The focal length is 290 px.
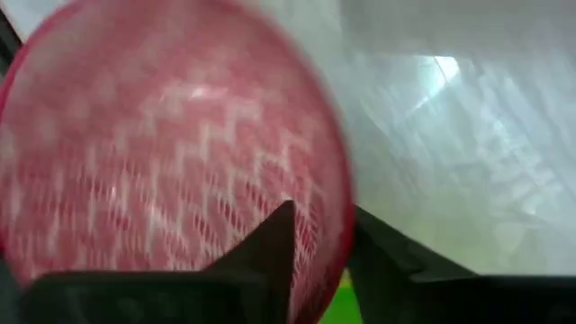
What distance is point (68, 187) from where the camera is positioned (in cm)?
11.4

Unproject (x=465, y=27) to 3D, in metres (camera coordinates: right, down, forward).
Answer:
(0.068, -0.053, 0.112)

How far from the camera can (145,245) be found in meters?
0.110

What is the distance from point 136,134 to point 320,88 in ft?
0.255

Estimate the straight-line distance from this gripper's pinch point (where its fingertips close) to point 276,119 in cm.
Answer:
3.9

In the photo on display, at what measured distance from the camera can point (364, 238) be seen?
0.253 ft

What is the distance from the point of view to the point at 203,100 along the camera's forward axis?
0.388ft

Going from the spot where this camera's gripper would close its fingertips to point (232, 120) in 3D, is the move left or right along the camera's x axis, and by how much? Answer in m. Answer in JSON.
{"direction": "left", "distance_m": 0.033}

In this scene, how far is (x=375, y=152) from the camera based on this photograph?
0.125m

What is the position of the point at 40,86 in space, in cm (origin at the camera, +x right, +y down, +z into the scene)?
(-10.1, -3.1, 11.7)

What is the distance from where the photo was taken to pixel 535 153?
112 millimetres

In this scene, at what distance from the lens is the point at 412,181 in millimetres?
123

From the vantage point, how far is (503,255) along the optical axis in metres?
0.118

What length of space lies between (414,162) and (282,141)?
56mm

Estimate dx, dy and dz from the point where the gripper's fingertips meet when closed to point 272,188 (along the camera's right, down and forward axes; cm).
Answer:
(-1.7, -0.9, -0.1)

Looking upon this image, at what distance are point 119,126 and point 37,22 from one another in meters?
0.095

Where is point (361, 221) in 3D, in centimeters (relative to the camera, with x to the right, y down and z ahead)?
(2.1, 1.7, 8.4)

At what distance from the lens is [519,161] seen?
4.45 inches

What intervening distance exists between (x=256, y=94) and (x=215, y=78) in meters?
0.018

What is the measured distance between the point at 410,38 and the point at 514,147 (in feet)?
0.193
